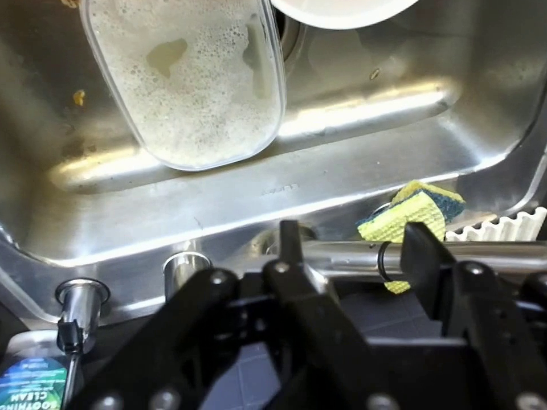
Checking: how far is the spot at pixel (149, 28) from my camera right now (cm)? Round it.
34 centimeters
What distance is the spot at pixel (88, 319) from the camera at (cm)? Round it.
38 centimeters
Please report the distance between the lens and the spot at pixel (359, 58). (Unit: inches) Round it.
18 inches
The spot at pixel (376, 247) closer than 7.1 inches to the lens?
no
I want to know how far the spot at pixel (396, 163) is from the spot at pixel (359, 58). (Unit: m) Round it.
0.12 meters
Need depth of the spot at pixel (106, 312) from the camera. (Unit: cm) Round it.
44 centimeters
